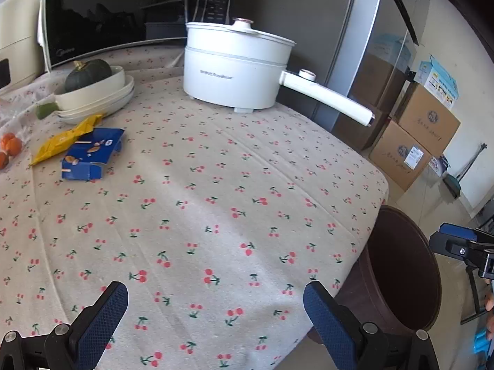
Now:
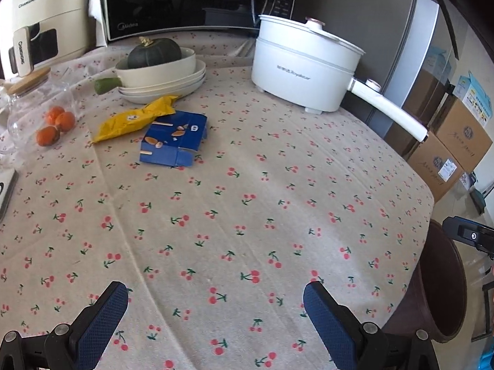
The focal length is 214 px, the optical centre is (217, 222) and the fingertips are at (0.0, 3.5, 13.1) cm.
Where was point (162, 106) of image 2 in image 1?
[84, 126]
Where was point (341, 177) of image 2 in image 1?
[256, 171]
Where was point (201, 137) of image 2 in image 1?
[113, 150]
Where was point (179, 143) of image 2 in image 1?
[92, 159]
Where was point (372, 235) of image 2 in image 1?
[288, 227]
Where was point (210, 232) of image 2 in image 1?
[107, 236]
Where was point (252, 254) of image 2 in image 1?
[142, 254]
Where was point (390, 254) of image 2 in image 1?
[314, 246]
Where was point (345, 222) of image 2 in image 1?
[252, 216]
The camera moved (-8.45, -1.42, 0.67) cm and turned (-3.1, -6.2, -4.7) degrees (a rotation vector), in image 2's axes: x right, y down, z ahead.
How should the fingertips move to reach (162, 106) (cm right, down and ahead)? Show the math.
Match in image 1: (84, 126)
Lens distortion: too large to triangulate
Depth: about 26.4 cm
Right of the camera: about -7.8 cm
Down from the camera: about -16.5 cm
Offset = (right, down, depth) - fingertips = (-7.8, -16.5, 26.4) - (0.0, 3.5, 13.1) = (-7.8, -20.0, 13.3) cm
Between the fingers? no
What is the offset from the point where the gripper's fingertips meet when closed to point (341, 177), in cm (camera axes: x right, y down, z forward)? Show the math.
Match in image 1: (256, 171)
Lens distortion: too large to triangulate
Depth: about 25.8 cm
Right of the camera: about 17.3 cm
Down from the camera: about -6.3 cm
Offset = (right, down, depth) - fingertips = (17.3, -6.3, 25.8) - (0.0, 3.5, 13.1) = (17.3, -9.8, 12.7) cm
Between the fingers? no
